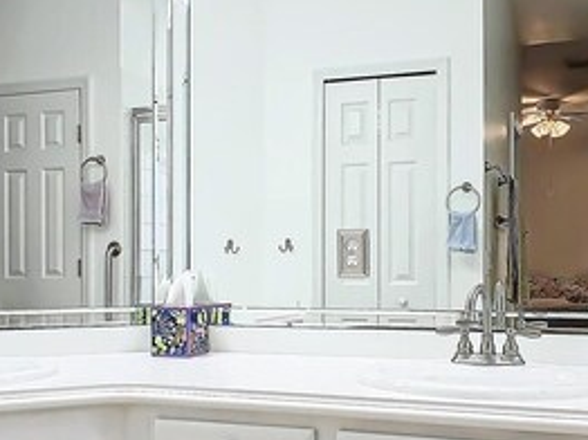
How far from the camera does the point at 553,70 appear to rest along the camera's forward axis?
77.5 inches

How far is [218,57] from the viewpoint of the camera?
2377mm

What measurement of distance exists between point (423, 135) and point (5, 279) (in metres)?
1.06

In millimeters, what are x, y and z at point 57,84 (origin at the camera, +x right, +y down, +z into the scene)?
(-584, -334, 2271)

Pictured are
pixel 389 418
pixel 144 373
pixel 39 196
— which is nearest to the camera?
pixel 389 418

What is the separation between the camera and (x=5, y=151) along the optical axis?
221 centimetres

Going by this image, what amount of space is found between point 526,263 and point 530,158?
0.77 ft

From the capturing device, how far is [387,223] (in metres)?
2.14

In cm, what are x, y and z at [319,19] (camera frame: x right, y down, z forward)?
(7, -50, 226)

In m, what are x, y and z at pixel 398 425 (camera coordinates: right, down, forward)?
(0.18, 0.35, 1.51)

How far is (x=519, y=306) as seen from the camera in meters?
1.97

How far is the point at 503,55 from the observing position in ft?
6.66

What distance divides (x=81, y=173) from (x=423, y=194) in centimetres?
85

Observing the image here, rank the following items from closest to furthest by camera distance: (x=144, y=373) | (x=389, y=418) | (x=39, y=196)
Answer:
(x=389, y=418) < (x=144, y=373) < (x=39, y=196)

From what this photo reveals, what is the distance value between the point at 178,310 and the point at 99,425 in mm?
507

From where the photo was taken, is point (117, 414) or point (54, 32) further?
point (54, 32)

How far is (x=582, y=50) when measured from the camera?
1.95m

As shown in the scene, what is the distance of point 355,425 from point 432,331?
0.58 m

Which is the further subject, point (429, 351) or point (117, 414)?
point (429, 351)

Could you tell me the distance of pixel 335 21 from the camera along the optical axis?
7.35 ft

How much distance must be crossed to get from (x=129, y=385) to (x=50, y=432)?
16 cm

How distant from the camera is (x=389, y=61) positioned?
2.15m

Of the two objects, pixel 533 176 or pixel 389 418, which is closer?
pixel 389 418
